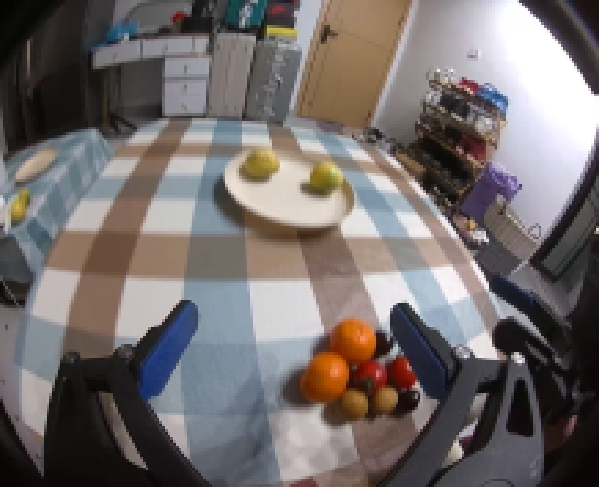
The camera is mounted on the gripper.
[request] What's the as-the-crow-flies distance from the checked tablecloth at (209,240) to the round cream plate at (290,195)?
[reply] 14.8 centimetres
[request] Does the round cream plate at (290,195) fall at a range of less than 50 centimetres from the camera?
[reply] yep
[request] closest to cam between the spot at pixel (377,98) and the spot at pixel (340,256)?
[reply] the spot at pixel (340,256)
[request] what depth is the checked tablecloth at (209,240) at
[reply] 26.1 centimetres
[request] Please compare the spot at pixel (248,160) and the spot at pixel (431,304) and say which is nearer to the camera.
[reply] the spot at pixel (431,304)
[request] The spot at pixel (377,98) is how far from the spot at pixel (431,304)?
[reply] 273.7 centimetres
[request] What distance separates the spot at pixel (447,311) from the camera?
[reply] 25.9 centimetres
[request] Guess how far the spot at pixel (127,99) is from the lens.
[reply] 146.6 centimetres
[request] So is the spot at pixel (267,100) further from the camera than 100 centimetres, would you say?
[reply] yep
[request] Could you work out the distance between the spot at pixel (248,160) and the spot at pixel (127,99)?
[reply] 221.0 centimetres
